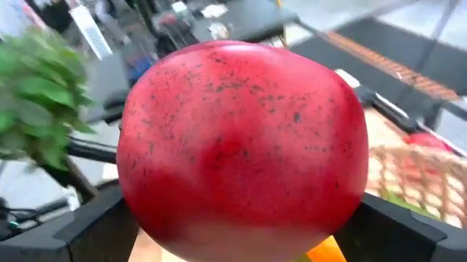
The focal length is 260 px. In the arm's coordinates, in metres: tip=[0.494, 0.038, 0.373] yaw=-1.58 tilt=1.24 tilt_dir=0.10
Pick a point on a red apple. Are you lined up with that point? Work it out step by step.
Red apple: pixel (246, 150)
Spot straight below the gripper: (236, 187)
Error right in the picture ≈ 0.010 m
Error up in the picture ≈ -0.024 m (as if seen from straight overhead; perspective puts the point's pixel above the landing spot)
Picture right, in the arm's axes = (cos(yaw), sin(yaw)) = (cos(-1.58), sin(-1.58)) = (-0.009, -1.000)
Picture up, in the arm's axes = (-sin(yaw), cos(yaw)) = (1.000, -0.009)
Move = error right × picture right + error up × picture up = 0.010 × (-0.009, -1.000) + (-0.024) × (1.000, -0.009) = (-0.024, -0.010) m
New position = tip + move = (0.494, 0.038) + (-0.024, -0.010) = (0.470, 0.028) m
Length of the move = √((-0.024)² + (-0.010)²) = 0.026 m
Lined up (within 0.02 m)? 0.026 ≥ 0.02, so no
